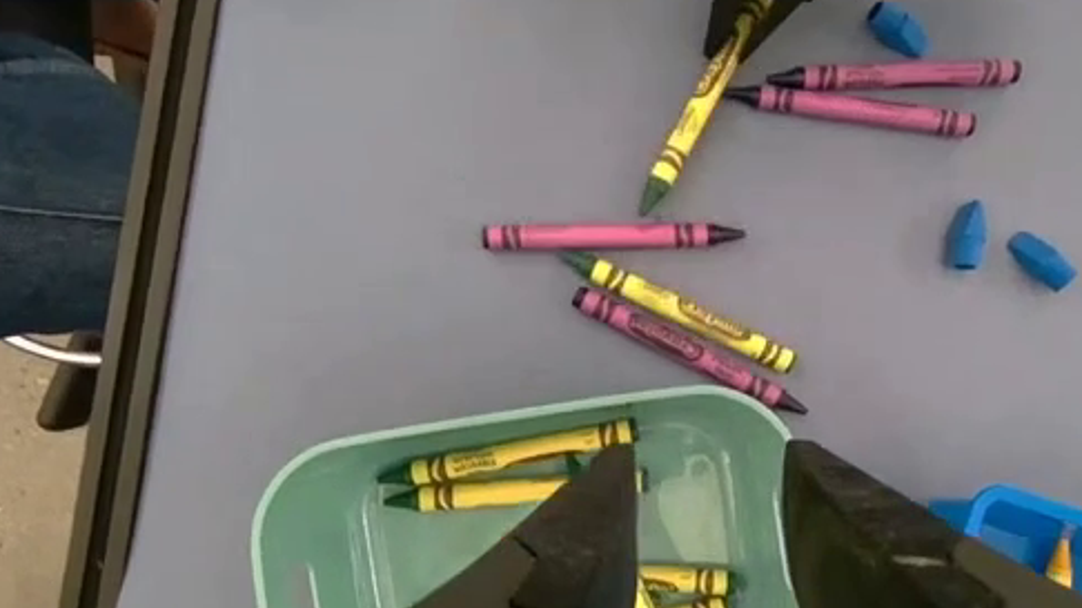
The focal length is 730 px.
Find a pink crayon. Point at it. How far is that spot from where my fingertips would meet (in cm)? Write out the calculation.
Where the fingertips would meet: at (713, 487), depth ≈ 10.9 cm
Pink crayon: at (595, 304), depth ≈ 25.5 cm
Forward = object depth - fingertip depth = 25.5 - 10.9 = 14.6 cm
Right of the fingertips ≈ -2.7 cm
Down from the fingertips ≈ -3.9 cm
Distance = √(forward² + right² + down²) = √(14.6² + (-2.7)² + (-3.9)²) = 15.4 cm
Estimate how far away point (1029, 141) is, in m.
0.269
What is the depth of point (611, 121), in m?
0.262
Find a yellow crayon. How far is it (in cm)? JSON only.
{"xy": [720, 70], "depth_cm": 25.7}
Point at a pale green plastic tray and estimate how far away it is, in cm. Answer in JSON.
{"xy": [355, 557], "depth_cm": 25.1}
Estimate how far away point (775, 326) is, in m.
0.264
